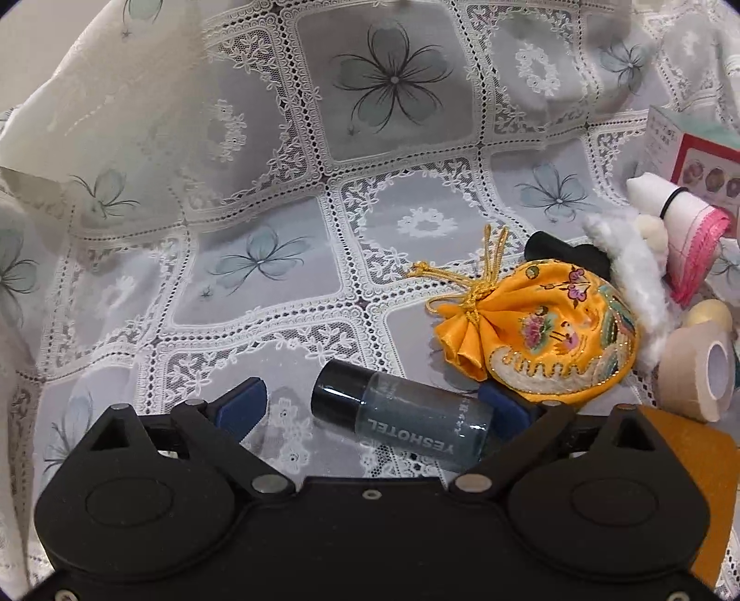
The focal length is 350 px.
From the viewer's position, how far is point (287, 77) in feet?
0.592

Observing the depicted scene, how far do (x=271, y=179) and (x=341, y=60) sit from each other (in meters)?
0.098

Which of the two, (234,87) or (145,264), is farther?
(145,264)

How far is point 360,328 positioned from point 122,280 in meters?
0.200

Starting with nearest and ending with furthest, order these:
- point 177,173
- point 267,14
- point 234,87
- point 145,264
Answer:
1. point 267,14
2. point 234,87
3. point 177,173
4. point 145,264

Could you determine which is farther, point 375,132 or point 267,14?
point 375,132

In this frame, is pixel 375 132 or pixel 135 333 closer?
pixel 135 333

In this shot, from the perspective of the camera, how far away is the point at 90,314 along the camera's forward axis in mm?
196

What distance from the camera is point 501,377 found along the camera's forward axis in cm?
12.1

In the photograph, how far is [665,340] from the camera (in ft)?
0.371

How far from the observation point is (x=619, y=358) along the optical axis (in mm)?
104

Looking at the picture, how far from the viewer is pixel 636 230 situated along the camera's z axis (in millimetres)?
147

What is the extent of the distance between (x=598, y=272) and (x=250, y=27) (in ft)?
0.787

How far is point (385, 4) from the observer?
6.20 inches

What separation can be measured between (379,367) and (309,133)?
0.530 feet

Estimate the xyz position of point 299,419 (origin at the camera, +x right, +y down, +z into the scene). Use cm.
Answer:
(-3.3, 5.3, 14.5)

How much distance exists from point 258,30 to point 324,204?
0.462ft

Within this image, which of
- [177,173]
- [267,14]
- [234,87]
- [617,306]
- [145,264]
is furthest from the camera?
[145,264]

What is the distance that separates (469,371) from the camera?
0.136 metres

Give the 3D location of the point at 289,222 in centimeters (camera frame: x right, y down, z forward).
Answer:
(-6.4, -6.0, 25.3)

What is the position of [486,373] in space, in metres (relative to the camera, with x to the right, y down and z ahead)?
(0.045, 0.029, 0.131)

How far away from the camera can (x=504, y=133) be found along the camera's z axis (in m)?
0.233

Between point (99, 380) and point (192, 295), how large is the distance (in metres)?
0.085
